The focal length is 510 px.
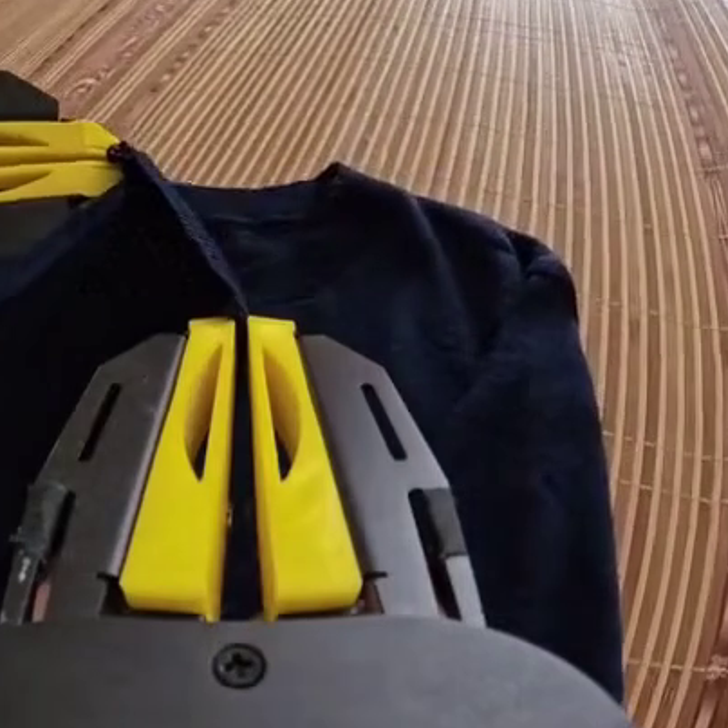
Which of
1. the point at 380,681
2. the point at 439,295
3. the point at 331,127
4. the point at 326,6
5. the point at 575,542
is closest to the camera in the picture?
the point at 380,681

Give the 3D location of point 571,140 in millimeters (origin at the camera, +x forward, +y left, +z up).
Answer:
(422, -198, 192)

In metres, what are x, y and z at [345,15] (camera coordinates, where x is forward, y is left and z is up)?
(0.556, 0.005, 0.442)

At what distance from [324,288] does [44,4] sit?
959 mm

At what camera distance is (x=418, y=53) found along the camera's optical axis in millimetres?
500

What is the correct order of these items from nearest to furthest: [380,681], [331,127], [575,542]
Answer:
[380,681]
[575,542]
[331,127]

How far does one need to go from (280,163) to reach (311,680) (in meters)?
0.442

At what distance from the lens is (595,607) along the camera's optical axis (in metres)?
0.252

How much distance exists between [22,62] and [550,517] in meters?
0.914

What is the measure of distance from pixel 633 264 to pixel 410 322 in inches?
6.94

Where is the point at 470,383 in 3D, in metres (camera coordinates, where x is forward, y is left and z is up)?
(0.314, -0.065, -0.013)

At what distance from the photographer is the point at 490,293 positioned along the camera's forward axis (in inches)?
13.39

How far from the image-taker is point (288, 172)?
425 mm

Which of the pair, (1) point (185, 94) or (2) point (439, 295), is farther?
(1) point (185, 94)

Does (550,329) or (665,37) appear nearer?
(550,329)

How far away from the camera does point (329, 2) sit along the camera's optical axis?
1.891 feet

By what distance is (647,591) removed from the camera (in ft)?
0.845

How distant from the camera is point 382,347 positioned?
0.338 meters

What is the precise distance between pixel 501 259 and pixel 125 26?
686mm

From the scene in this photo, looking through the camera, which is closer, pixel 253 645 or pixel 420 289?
pixel 253 645

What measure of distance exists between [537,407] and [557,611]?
116 mm

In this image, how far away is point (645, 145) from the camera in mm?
412

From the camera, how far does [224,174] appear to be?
1.415 ft
